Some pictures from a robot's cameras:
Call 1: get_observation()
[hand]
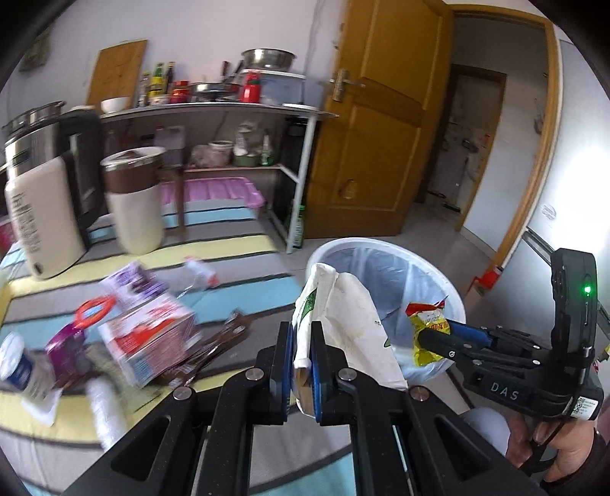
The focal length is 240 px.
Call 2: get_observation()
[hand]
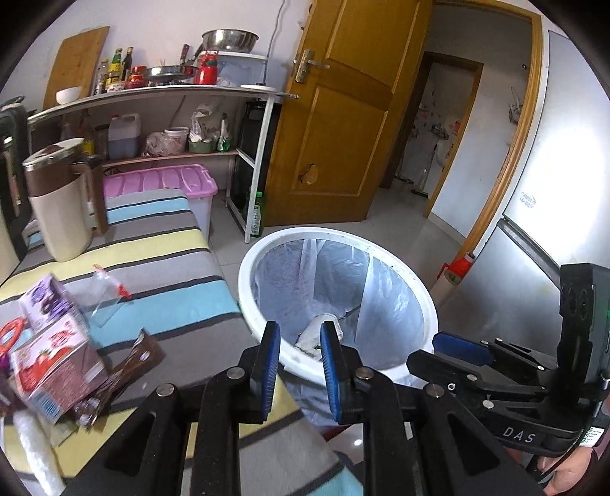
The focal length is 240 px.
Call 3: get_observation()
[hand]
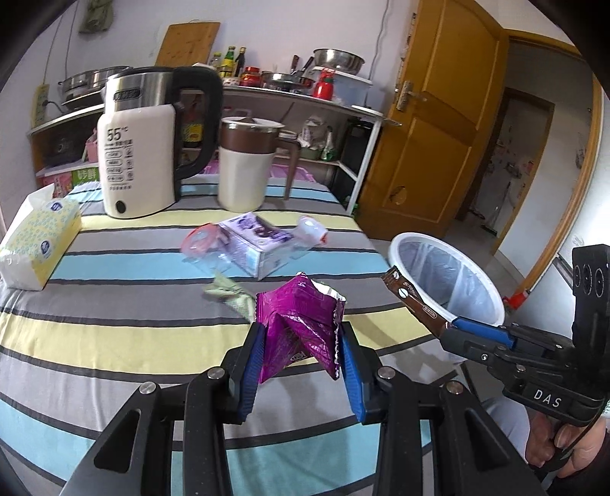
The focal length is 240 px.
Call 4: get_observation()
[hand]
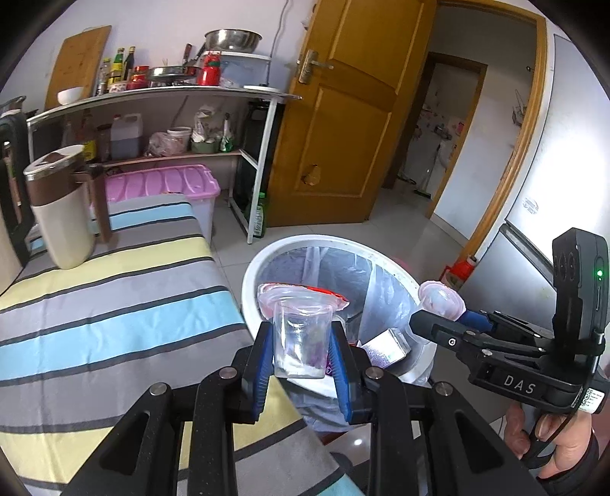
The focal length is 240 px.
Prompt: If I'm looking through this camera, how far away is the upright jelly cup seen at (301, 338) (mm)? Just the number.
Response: 110

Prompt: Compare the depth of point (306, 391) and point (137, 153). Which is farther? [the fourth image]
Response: point (137, 153)

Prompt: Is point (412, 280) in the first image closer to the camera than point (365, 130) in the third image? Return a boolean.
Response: True

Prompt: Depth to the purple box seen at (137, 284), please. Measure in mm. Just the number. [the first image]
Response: 187

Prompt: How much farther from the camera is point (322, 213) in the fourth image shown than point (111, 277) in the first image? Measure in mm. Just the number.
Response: 1219

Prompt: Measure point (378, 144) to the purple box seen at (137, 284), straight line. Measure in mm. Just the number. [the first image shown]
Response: 1320

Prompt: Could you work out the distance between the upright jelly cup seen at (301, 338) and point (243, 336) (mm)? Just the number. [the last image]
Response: 107

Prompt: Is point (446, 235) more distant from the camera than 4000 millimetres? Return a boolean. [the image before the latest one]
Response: False

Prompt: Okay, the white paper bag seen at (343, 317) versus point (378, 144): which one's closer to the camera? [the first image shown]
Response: white paper bag seen at (343, 317)

